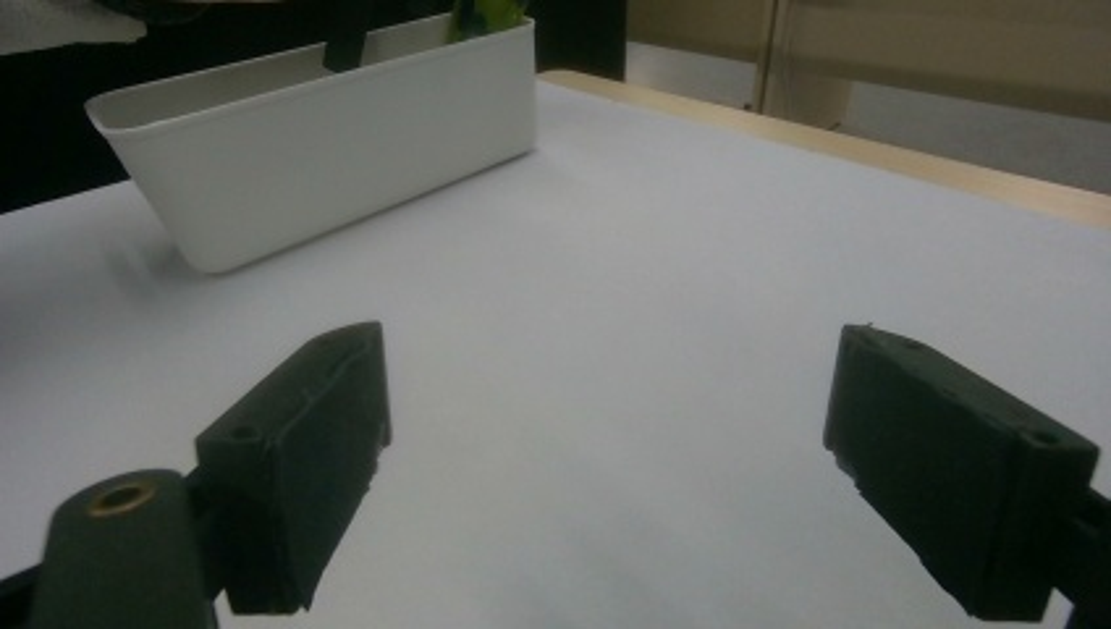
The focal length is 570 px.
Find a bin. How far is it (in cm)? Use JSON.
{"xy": [326, 129], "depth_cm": 34.0}
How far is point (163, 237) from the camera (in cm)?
39.7
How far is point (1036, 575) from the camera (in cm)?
6.8
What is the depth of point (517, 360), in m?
0.269
